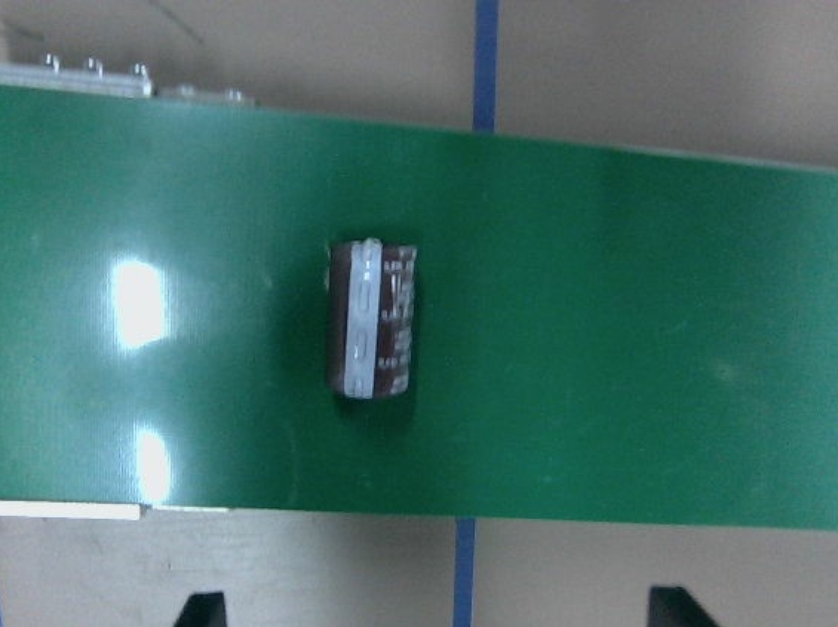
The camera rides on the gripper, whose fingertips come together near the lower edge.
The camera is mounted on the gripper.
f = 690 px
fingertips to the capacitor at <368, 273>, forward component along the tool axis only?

about 92 millimeters

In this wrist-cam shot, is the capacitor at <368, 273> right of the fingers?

no

